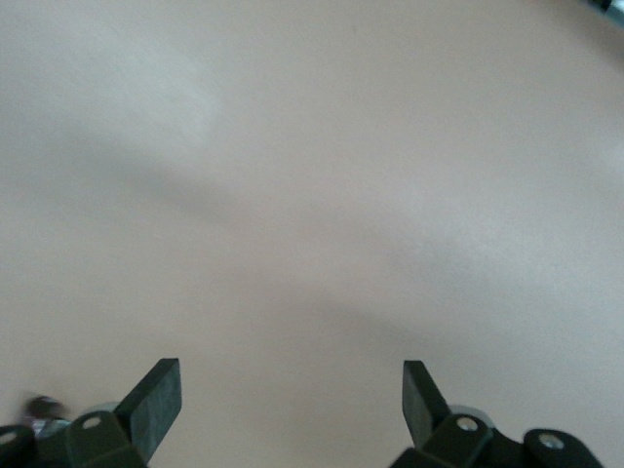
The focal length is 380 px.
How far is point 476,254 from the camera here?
1.249ft

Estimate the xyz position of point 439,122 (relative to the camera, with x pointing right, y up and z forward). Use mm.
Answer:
(116, 109, 353)

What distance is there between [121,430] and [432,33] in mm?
368

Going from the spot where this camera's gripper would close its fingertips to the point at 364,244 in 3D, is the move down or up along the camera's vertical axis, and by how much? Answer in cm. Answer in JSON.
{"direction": "up", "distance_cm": 5.6}

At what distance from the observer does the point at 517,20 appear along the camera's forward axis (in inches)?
13.27

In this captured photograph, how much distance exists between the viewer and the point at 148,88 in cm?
33.6

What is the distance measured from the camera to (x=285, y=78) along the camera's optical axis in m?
0.339

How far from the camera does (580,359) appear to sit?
41.0cm

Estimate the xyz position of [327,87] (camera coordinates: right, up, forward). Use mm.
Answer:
(11, 137, 343)

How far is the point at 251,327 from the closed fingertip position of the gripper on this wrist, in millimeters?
230

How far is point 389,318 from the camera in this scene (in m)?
0.390

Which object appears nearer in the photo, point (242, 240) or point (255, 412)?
point (242, 240)

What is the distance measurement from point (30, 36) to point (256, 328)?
0.330m

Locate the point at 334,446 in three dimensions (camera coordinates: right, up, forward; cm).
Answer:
(2.2, -23.1, 41.8)

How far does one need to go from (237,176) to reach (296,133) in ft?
0.226

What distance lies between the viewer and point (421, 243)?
0.376 m

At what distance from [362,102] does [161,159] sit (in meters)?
0.193

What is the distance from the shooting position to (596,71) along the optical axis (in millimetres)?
349

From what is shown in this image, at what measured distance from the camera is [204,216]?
14.21 inches

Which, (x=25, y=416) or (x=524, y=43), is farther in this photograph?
(x=25, y=416)

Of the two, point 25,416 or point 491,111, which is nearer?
point 491,111

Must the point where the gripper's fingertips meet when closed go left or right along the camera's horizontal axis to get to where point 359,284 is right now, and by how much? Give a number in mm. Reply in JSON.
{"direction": "right", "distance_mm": 55}

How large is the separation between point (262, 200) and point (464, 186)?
7.71 inches

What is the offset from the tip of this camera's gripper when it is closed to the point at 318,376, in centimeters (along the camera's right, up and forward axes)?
(1.4, -8.5, 23.6)

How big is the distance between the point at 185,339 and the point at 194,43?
0.282 meters
